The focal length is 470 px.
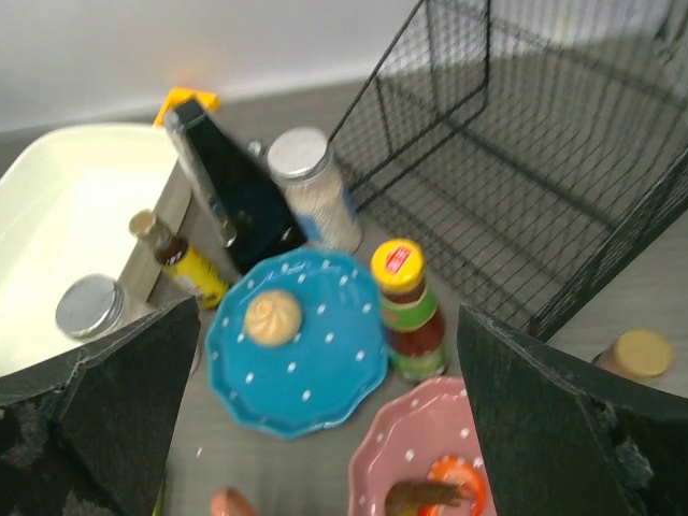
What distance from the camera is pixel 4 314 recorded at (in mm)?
600

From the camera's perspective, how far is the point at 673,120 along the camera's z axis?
51.7 centimetres

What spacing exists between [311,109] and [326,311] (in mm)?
326

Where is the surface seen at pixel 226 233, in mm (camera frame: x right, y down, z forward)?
(-123, -25, 482)

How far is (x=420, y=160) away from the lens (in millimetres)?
565

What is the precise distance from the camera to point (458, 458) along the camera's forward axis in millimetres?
381

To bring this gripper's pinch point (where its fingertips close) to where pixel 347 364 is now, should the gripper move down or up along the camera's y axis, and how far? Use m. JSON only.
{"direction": "down", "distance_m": 0.086}

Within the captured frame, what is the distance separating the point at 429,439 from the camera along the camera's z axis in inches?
15.79

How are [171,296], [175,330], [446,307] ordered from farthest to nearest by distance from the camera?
[171,296]
[446,307]
[175,330]

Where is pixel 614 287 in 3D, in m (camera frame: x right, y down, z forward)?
(0.253, 0.028, 0.437)

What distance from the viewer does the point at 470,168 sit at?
0.54 meters

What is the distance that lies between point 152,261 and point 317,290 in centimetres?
20.4

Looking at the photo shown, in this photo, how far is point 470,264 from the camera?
0.48 metres

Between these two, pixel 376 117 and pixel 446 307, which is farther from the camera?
pixel 376 117

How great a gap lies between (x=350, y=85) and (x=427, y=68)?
11.0 centimetres

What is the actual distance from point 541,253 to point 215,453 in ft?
1.24

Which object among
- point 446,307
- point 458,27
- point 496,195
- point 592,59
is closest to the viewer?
point 446,307

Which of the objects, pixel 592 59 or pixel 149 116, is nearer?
pixel 592 59

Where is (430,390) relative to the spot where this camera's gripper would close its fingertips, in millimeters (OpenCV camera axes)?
(82, 100, 263)

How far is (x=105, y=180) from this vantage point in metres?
0.68

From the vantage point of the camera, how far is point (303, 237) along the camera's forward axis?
54.0 centimetres

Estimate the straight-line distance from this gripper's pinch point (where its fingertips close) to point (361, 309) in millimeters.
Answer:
330

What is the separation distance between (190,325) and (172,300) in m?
0.44

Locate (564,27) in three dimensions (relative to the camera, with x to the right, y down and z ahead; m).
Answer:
(0.296, -0.310, 0.626)

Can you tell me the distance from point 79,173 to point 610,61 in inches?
29.43

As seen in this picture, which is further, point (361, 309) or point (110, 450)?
point (361, 309)

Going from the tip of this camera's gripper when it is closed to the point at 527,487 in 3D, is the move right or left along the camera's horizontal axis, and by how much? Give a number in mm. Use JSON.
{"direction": "right", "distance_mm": 44}
